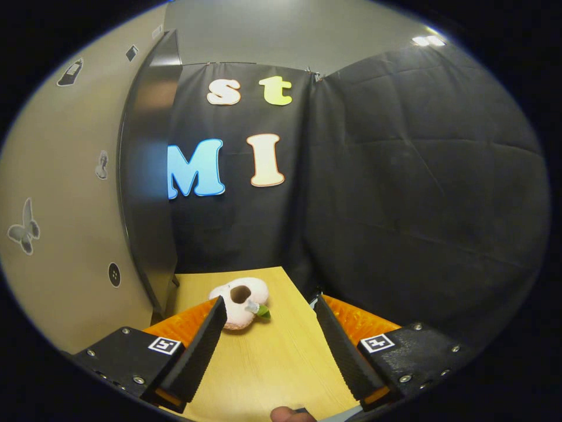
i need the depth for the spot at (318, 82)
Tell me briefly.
Approximately 90.1 cm.
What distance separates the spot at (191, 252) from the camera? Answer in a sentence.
Its depth is about 76.3 cm.
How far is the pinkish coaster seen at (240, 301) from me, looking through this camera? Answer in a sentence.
The camera is 40.8 cm from the pinkish coaster seen at (240, 301).
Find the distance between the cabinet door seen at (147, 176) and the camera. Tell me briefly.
About 34.4 cm.
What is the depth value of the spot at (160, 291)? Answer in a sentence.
That's 33.6 cm.
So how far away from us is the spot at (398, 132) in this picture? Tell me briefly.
53.7 cm from the camera.
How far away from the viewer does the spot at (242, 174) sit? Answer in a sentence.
The spot at (242, 174) sits about 84.4 cm away.
